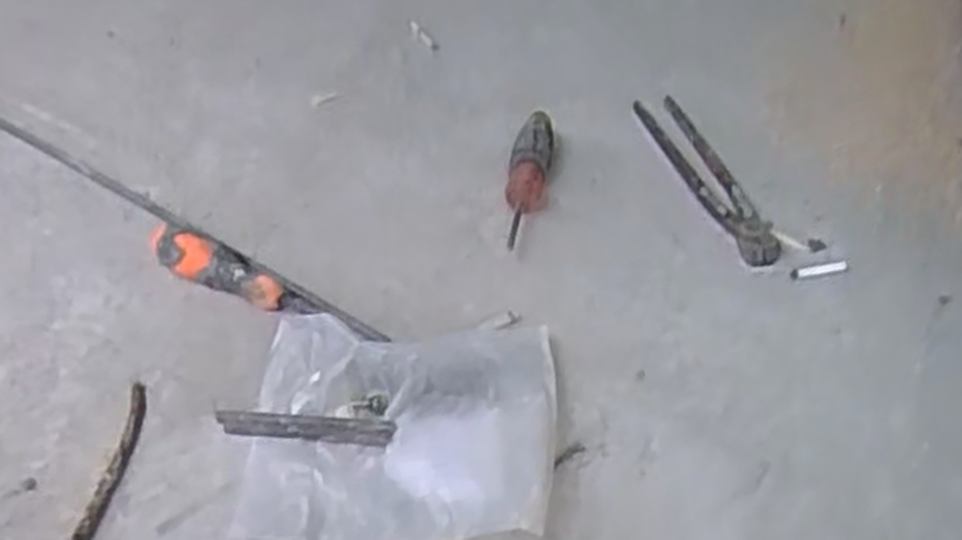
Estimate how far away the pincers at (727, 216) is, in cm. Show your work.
Edges: (638, 101), (765, 267)
Real size ≈ 17.3 cm
Apparent size = √((765 − 638)² + (267 − 101)²) = 209 px
Focal length ≈ 1030 px
Depth = focal length × real size / apparent size = 1030 × 17.3 / 209 = 85.3 cm
